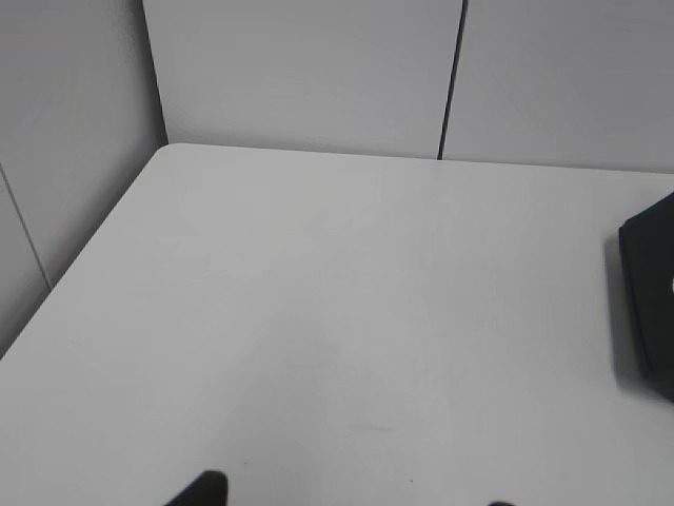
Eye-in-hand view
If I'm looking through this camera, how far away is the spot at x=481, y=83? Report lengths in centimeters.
It's about 66.4 cm away.
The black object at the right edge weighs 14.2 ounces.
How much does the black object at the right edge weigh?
The black object at the right edge weighs 14.2 ounces.
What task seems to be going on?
No clear task can be seen; the gripper is just over a mostly empty white table.
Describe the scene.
A mostly empty white tabletop stands against pale grey panels, with a dark vertical gap between two of them at the back. A black object is partly in view at the right edge. Two dark tips, probably the gripper's, poke in at the bottom.
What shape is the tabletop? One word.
Rectangular
